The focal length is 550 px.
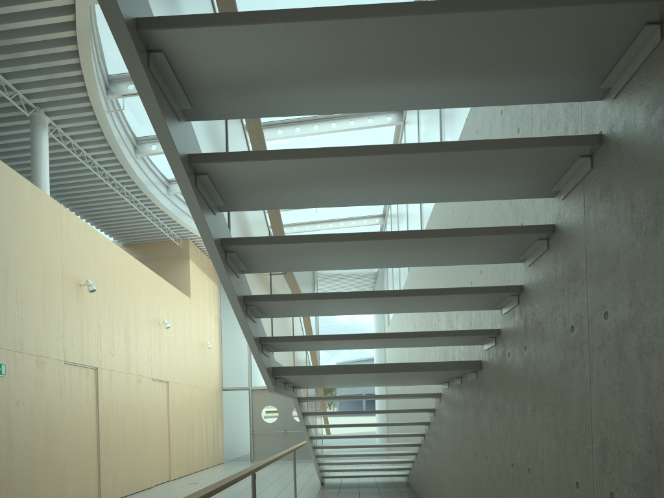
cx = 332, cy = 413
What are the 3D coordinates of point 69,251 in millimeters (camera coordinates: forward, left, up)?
(7419, 3541, 2190)

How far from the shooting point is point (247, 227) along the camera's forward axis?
3.32m

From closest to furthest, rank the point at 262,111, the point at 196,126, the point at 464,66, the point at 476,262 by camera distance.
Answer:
1. the point at 464,66
2. the point at 262,111
3. the point at 196,126
4. the point at 476,262

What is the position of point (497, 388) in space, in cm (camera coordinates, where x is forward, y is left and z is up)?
(355, -106, 17)

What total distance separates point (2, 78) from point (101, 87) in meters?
1.14

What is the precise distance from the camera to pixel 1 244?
5987 millimetres

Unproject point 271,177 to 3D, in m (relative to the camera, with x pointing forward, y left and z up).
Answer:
(2.19, 0.24, 0.94)

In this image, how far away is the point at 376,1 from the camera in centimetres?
649

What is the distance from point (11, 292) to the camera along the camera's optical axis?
6135 mm

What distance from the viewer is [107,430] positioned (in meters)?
8.42

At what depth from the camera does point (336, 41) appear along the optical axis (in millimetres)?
1639

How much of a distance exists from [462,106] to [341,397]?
3975 millimetres

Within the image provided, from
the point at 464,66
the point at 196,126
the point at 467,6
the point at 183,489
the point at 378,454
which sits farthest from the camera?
the point at 183,489

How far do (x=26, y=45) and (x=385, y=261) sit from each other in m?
5.76

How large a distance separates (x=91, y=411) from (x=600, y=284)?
24.5ft

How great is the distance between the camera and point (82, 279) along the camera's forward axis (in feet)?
25.5

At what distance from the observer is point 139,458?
9.62 m

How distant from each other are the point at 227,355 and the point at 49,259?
29.7 feet

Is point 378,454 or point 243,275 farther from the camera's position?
point 378,454

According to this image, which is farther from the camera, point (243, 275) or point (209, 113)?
point (243, 275)

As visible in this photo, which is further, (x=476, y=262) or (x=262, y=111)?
(x=476, y=262)

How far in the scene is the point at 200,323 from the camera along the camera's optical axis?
13.8 meters

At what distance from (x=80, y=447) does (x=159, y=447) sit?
3066 mm
